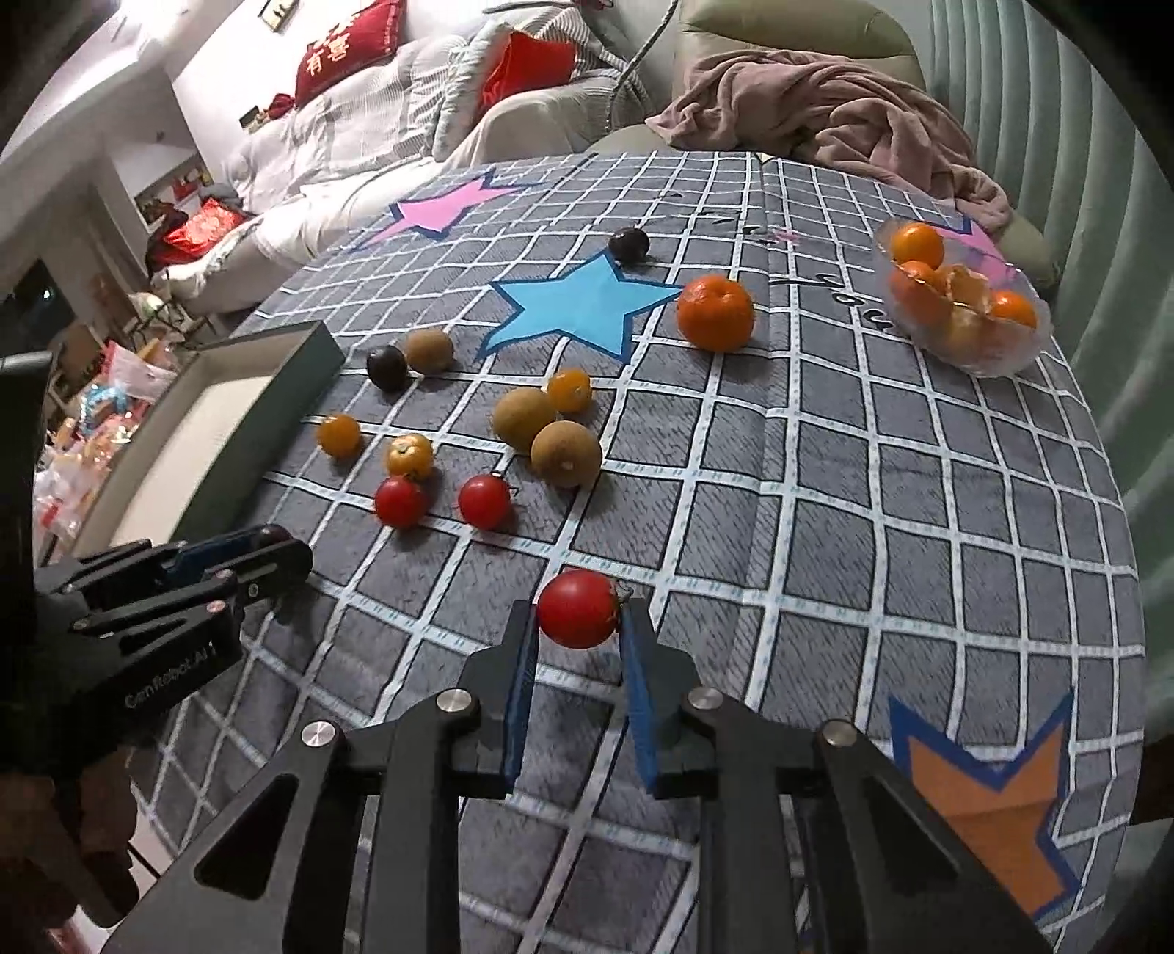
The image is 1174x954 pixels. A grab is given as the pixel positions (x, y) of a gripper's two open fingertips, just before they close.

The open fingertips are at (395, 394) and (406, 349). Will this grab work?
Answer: Yes

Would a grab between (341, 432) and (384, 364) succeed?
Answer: No

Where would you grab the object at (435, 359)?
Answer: [[411, 394], [458, 331]]

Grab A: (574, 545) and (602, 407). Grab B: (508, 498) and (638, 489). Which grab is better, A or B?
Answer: A

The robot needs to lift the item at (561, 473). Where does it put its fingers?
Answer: [[521, 474], [619, 456]]

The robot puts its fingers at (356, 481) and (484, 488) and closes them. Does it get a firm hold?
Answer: No

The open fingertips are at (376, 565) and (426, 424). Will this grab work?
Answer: Yes

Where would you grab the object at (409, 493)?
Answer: [[373, 490], [456, 487]]

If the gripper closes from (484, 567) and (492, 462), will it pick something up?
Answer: Yes

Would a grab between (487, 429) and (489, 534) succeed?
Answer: No

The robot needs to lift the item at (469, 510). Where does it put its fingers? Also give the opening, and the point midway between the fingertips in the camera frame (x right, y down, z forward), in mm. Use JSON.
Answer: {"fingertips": [[474, 470], [507, 553]], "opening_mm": 44, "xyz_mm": [-34, 3, 174]}

